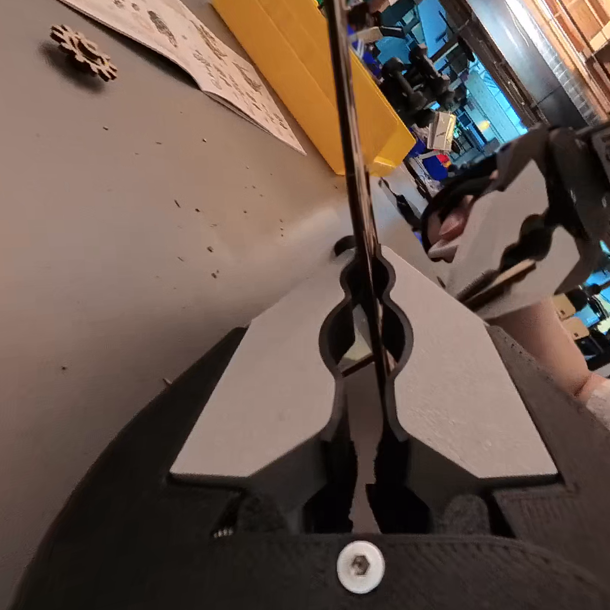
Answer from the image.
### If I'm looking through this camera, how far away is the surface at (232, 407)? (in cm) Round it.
8 centimetres

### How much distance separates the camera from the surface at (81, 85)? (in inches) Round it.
8 inches

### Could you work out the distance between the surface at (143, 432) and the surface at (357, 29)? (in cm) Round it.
533 centimetres

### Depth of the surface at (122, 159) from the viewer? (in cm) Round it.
20 centimetres

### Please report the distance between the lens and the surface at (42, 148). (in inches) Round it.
7 inches

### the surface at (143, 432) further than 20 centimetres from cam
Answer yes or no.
No

